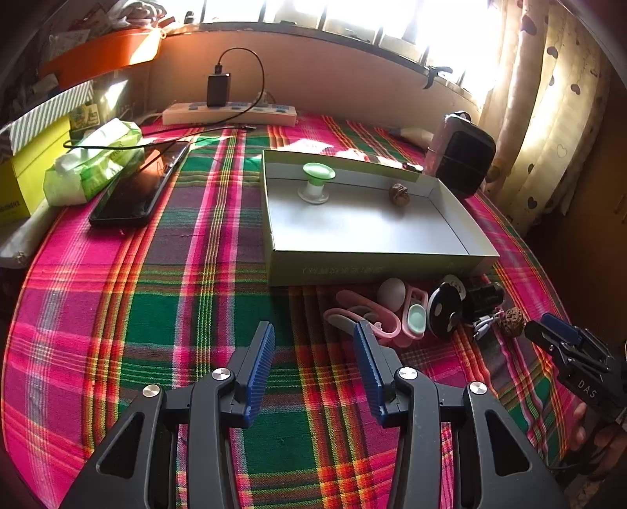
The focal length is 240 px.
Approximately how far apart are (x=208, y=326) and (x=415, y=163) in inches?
18.17

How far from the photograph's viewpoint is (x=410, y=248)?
0.23 metres

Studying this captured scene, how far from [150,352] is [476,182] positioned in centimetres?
47.3

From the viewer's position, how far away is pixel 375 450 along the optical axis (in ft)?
0.35

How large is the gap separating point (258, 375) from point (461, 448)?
7.8cm

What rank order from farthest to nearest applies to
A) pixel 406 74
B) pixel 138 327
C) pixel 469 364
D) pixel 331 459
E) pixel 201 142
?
pixel 406 74, pixel 201 142, pixel 469 364, pixel 138 327, pixel 331 459

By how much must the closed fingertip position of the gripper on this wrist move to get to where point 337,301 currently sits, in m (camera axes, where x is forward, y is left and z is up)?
(0.041, -0.017, 0.010)

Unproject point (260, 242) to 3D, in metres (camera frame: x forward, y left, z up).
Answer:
(0.190, 0.042, 0.019)

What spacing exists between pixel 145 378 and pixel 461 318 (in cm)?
24.8

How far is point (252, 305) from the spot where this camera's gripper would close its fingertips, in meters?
0.05

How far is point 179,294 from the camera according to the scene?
145 mm

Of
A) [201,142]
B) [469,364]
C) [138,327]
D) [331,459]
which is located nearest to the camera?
[331,459]

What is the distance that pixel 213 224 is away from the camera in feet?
0.62

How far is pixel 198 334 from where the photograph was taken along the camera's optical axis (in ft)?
0.43

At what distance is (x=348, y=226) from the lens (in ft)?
0.74

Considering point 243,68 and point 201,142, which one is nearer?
point 201,142

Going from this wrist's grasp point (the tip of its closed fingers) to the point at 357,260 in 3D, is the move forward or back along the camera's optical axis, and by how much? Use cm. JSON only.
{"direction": "forward", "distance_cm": 2.7}

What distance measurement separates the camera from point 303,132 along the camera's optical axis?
0.38 meters

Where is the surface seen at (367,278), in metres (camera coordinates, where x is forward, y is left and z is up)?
(0.178, -0.041, -0.009)

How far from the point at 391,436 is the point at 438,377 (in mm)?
58

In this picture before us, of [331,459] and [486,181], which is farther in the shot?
[486,181]

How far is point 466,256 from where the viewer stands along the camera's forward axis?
18.6 centimetres

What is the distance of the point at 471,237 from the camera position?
9.69 inches

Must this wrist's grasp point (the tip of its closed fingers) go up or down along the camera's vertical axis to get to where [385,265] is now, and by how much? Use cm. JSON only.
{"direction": "up", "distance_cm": 3.6}

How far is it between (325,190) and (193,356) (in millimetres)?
210

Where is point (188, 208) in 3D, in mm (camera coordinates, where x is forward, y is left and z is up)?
(200, 116, 55)

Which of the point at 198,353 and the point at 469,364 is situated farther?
the point at 469,364
